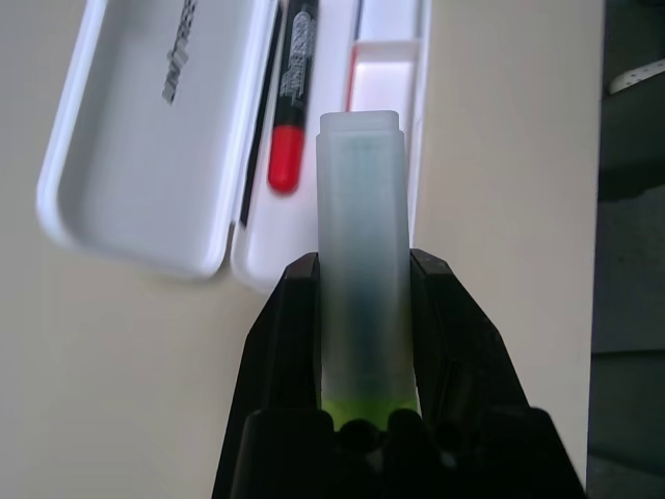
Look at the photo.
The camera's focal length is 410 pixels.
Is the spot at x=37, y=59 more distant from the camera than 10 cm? Yes
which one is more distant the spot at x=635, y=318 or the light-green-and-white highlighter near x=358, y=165 The spot at x=635, y=318
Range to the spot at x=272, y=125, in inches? 8.5 in
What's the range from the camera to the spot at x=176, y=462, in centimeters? 18.9 cm
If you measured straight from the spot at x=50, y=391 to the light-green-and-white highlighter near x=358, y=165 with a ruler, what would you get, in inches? 7.9 in
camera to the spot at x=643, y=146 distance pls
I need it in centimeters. 34.0 cm
